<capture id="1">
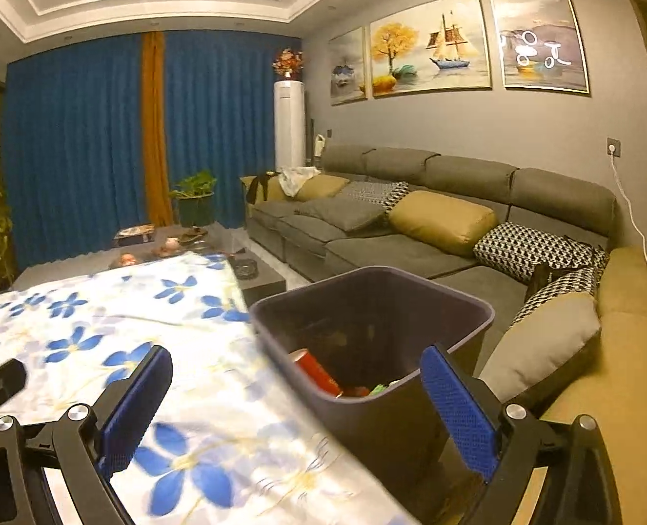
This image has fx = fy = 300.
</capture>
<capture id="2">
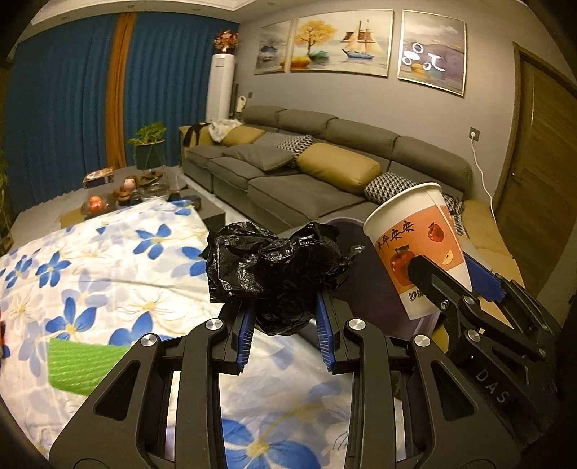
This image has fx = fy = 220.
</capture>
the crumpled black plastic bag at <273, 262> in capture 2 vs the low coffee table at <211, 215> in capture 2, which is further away the low coffee table
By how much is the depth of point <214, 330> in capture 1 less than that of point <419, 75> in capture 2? 0.81 m
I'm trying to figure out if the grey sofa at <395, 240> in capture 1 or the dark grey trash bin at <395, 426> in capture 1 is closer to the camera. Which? the dark grey trash bin
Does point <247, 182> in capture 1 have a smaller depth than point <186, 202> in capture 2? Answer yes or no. no
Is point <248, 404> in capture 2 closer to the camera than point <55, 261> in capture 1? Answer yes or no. yes
